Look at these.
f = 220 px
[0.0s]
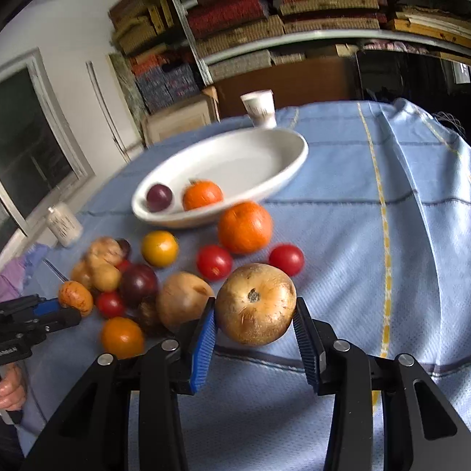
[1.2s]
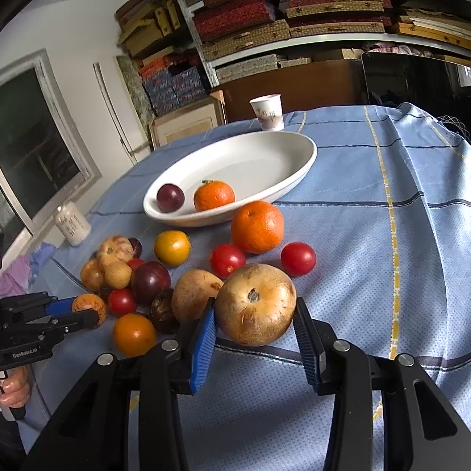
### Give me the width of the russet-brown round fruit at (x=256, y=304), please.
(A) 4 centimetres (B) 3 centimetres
A

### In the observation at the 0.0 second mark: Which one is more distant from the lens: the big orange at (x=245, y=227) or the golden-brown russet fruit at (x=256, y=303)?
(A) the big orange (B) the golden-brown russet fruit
A

